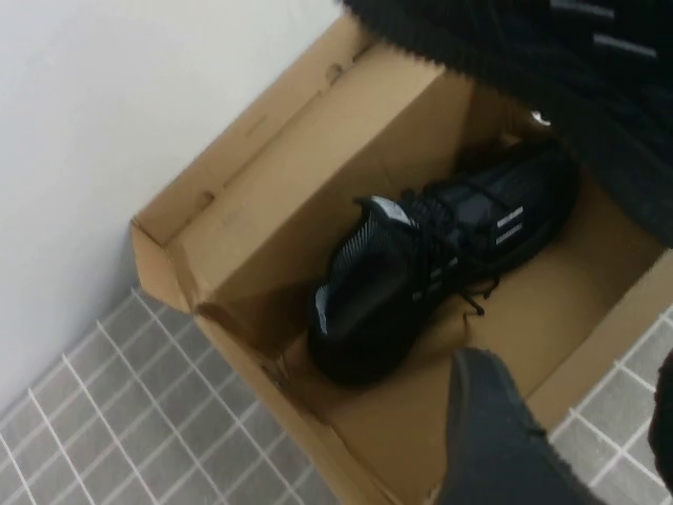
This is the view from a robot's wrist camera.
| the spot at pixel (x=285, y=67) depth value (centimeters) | 65.8 |
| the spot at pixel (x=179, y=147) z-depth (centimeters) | 62.8 |
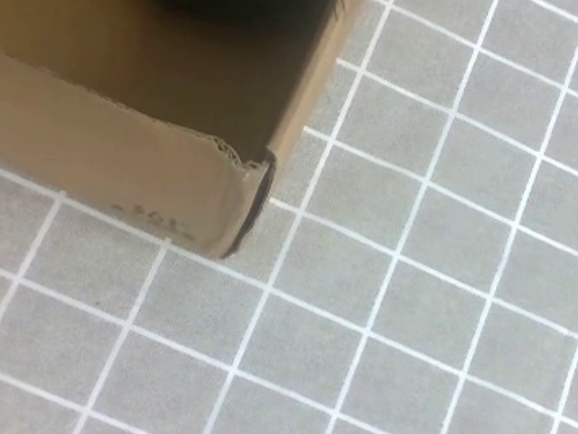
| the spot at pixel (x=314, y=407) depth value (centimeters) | 42.0 |
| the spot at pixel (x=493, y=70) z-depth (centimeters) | 48.6 |
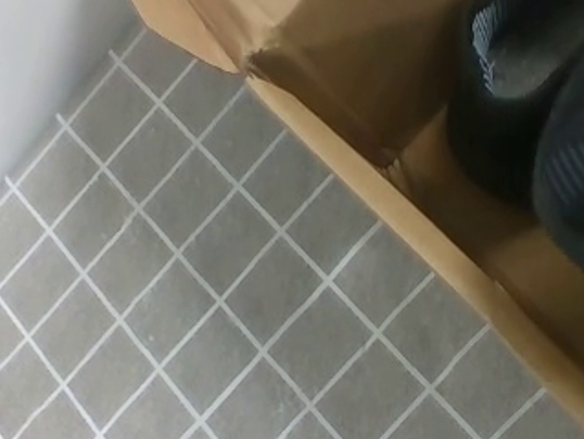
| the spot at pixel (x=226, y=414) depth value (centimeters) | 55.6 |
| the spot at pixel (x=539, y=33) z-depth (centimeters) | 44.5 |
